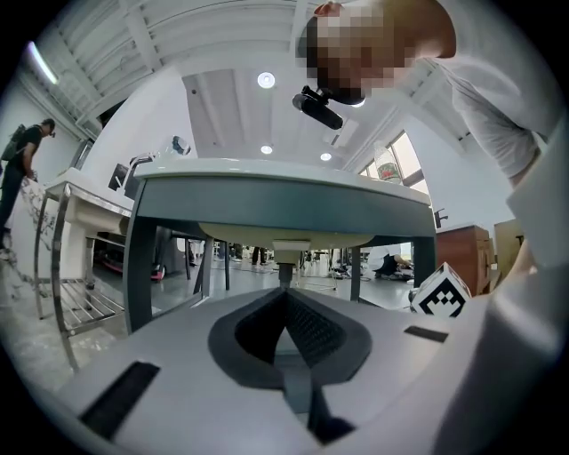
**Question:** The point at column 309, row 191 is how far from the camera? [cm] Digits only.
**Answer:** 20.6

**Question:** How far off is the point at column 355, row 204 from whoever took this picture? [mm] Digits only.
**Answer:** 210

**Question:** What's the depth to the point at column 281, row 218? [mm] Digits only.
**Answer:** 196

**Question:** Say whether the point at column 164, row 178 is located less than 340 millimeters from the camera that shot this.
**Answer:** yes

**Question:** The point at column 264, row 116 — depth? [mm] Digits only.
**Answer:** 4479

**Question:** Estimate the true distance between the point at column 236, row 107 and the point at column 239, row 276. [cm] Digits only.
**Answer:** 596.1

